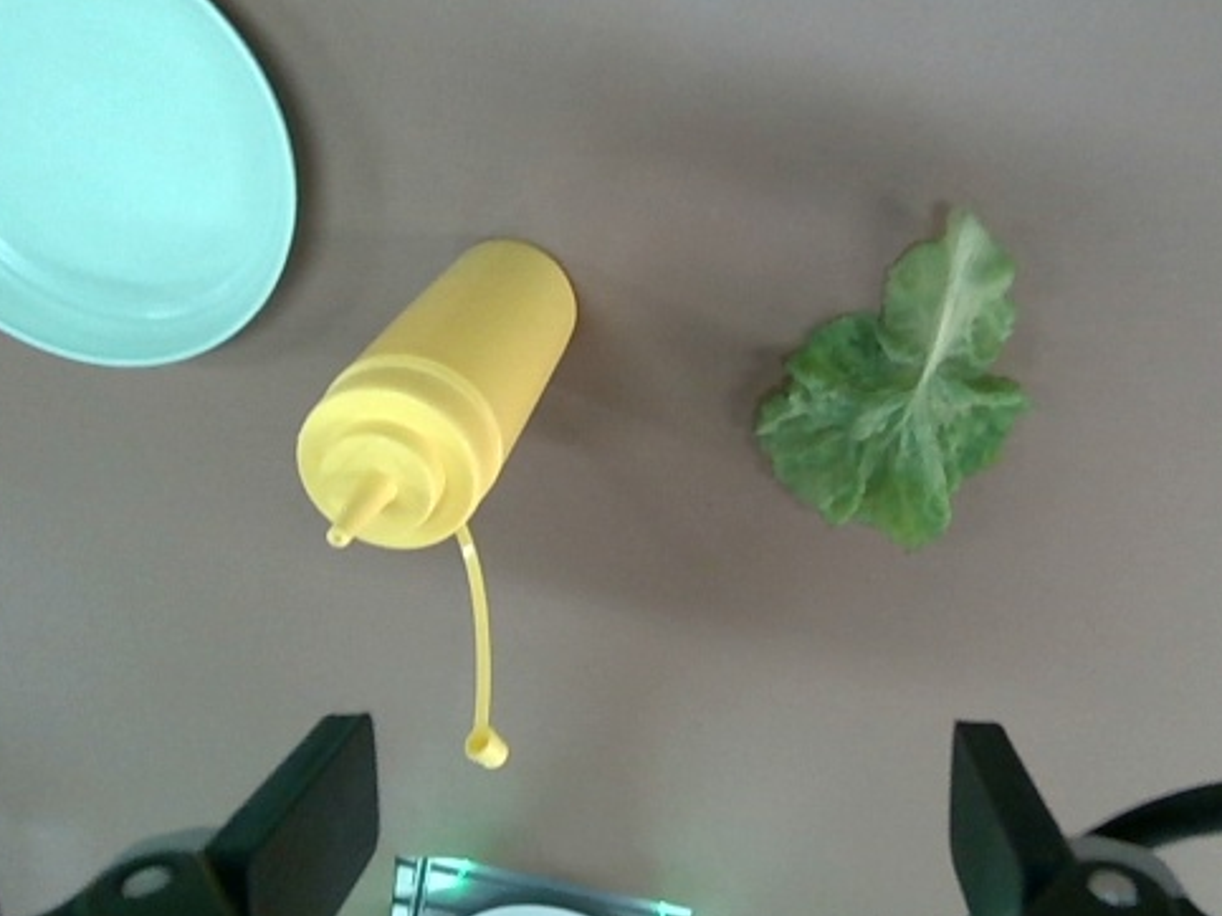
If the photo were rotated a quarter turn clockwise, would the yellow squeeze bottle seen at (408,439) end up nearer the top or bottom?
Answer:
Top
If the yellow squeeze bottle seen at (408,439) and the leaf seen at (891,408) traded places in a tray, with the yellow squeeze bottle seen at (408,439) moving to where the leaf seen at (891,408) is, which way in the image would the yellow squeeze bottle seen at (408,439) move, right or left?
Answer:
Right
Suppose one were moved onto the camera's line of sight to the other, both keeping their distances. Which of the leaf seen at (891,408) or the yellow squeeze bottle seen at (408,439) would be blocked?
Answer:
The leaf
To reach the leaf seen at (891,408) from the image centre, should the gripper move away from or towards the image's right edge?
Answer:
Towards
